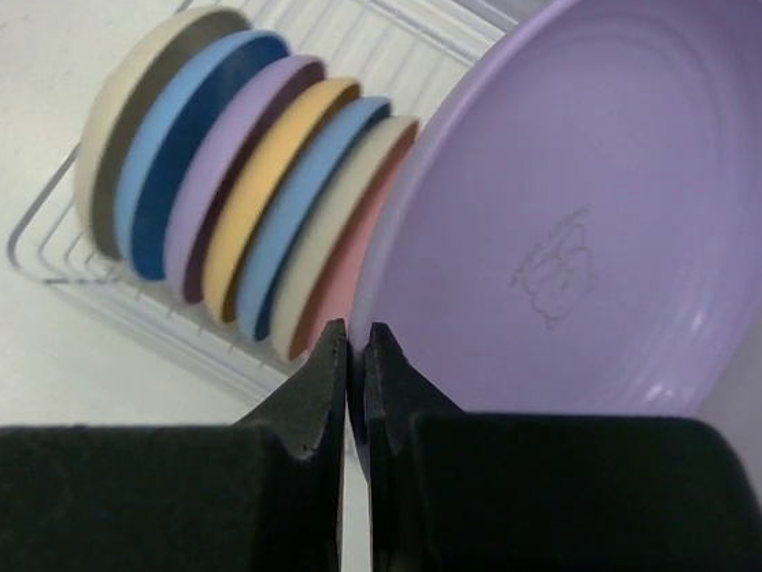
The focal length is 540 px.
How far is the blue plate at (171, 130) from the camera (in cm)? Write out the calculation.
Actual span ≈ 15.2 cm
Edge pixels: (122, 253), (247, 31)
Span in pixels = √((247 - 122)² + (253 - 31)²) = 255 px
Depth = focal length × actual span / span in pixels = 540 × 15.2 / 255 = 32.2 cm
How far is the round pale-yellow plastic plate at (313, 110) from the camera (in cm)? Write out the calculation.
Actual span ≈ 15.4 cm
Edge pixels: (205, 302), (329, 80)
Span in pixels = √((329 - 205)² + (302 - 80)²) = 254 px
Depth = focal length × actual span / span in pixels = 540 × 15.4 / 254 = 32.7 cm
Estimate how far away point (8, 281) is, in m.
0.448
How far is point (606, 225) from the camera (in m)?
0.192
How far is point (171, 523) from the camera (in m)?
0.030
